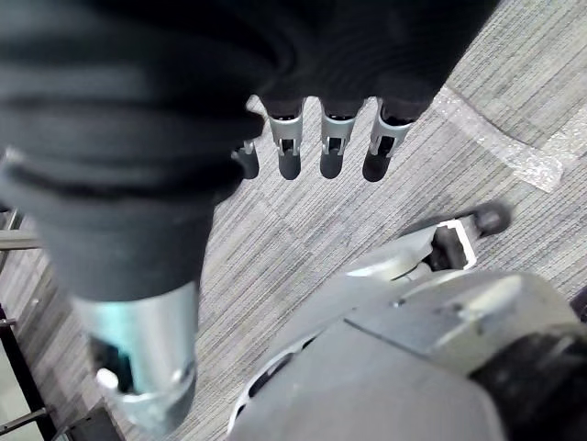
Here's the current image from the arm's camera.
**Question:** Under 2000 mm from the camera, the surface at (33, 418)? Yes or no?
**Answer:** yes

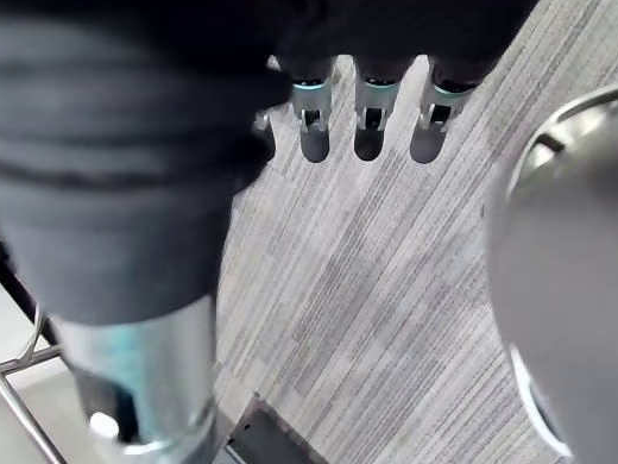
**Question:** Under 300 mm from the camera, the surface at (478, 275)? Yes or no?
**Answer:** no

